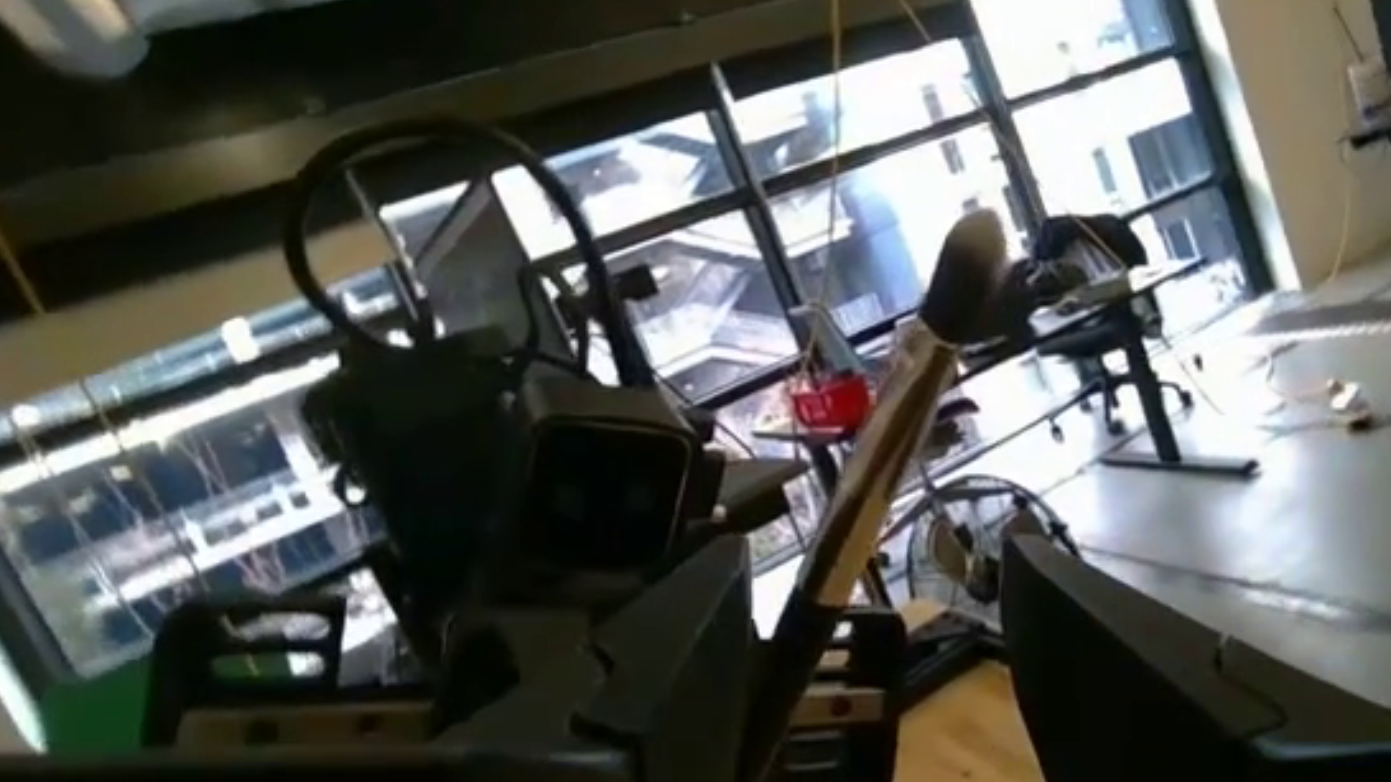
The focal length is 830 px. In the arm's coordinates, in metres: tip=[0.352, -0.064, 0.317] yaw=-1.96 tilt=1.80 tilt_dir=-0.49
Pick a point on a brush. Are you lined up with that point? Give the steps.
Brush: at (859, 541)
Spot straight below the gripper: (890, 567)
Gap right in the picture ≈ -0.003 m
Gap up in the picture ≈ -0.001 m
Picture right, in the arm's axes = (cos(yaw), sin(yaw)) = (cos(-1.96), sin(-1.96)) = (-0.379, -0.925)
Picture up, in the arm's axes = (-sin(yaw), cos(yaw)) = (0.925, -0.379)
Move = gap right × picture right + gap up × picture up = -0.003 × (-0.379, -0.925) + (-0.001) × (0.925, -0.379) = (0.000, 0.003) m
Target = tip + move = (0.352, -0.064) + (0.000, 0.003) = (0.352, -0.061) m
Length of the move = √(0.000² + 0.003²) = 0.003 m
Lined up (within 0.02 m)? 0.003 < 0.02, so yes
